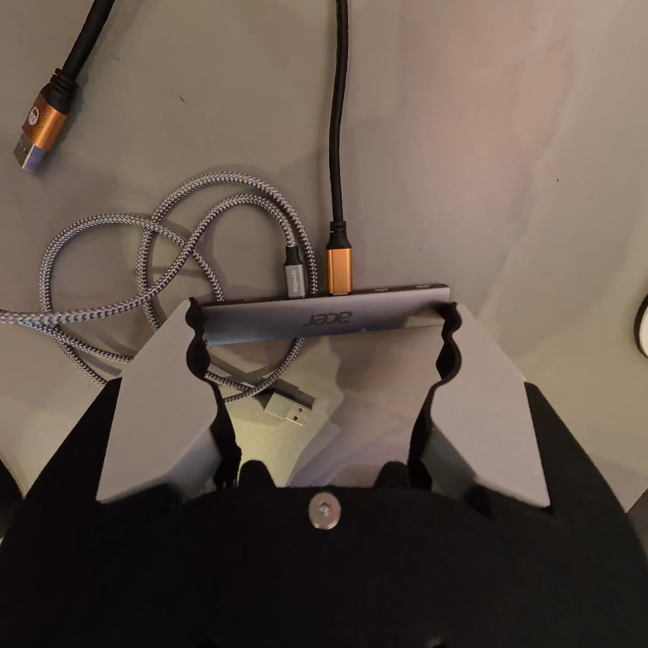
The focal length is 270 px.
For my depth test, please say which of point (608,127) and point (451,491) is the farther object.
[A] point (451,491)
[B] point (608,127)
B
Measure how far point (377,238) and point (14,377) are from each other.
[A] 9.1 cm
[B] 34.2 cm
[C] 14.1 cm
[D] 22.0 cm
D
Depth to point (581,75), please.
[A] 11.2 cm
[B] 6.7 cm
A
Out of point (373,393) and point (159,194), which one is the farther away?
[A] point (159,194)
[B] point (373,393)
B
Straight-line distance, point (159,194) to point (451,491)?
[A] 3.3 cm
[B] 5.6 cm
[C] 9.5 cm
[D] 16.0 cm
D
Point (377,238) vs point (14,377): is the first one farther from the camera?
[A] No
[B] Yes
A
